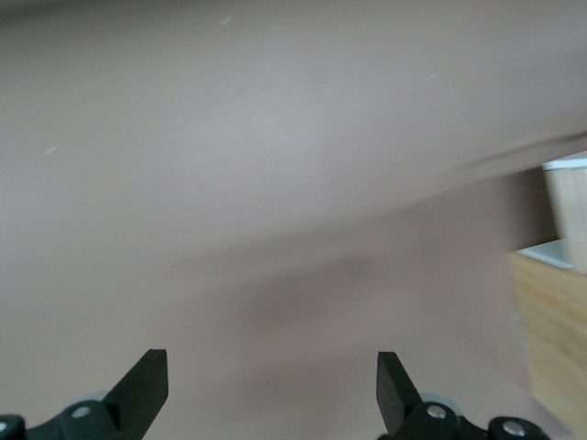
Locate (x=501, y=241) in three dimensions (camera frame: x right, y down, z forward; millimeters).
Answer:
(322, 28, 555)

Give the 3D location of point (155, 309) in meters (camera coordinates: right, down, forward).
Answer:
(-0.224, 0.136, 0.564)

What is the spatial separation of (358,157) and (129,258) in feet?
1.26

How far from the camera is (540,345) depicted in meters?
0.54

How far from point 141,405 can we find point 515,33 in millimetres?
633

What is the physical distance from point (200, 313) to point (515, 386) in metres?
0.54

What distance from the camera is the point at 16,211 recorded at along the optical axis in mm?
537

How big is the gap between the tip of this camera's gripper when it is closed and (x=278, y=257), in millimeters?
390

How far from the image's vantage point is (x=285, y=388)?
587 millimetres

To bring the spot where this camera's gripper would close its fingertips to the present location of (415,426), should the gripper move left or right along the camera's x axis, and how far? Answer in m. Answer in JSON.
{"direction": "right", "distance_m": 0.043}

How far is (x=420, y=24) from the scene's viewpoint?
0.51 meters

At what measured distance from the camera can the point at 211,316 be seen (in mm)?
567

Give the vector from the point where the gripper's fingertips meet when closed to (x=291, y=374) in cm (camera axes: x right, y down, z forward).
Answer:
(0.2, 18.6, 41.9)

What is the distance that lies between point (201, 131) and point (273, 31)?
17.7 cm

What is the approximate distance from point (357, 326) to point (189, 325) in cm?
27.0

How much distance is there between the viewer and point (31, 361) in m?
0.57

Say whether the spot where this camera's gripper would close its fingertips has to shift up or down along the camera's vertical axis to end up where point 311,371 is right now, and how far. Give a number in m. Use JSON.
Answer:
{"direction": "down", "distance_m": 0.181}

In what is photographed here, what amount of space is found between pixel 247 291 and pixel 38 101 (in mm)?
416

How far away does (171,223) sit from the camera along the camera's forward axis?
1.784ft

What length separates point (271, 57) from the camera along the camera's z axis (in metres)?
0.51

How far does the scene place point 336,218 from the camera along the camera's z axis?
546 millimetres

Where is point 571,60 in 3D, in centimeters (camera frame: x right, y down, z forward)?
(40.2, -23.8, 51.6)

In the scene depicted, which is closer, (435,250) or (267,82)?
(267,82)

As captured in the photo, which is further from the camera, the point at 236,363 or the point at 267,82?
the point at 236,363
